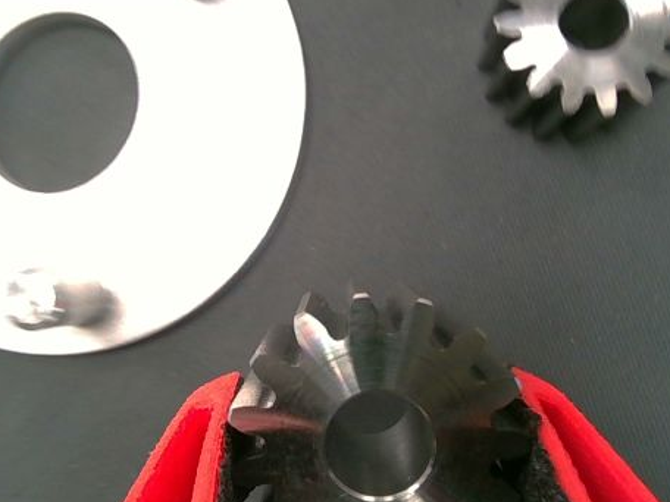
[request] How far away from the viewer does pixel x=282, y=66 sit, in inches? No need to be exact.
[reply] 6 in
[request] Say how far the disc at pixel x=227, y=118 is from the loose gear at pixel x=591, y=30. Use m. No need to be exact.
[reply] 0.09 m
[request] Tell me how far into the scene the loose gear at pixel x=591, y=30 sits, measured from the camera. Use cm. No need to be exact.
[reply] 14 cm
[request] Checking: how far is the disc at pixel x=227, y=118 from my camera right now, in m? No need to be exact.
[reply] 0.15 m
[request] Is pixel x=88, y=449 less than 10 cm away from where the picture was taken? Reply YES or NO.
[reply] NO
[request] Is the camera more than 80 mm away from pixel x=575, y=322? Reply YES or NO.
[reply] YES
